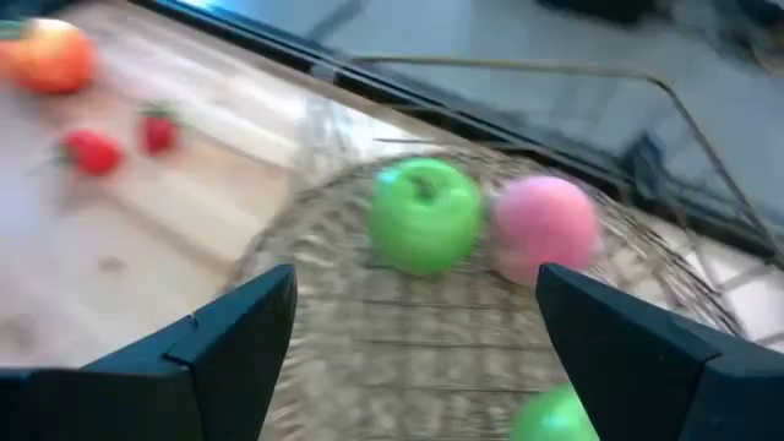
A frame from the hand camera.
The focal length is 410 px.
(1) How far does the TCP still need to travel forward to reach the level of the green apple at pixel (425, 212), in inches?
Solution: 5.5 in
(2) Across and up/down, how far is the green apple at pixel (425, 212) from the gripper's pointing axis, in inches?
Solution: 0.4 in to the right, 1.1 in down
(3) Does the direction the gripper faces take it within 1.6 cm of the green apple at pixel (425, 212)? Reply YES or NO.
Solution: NO
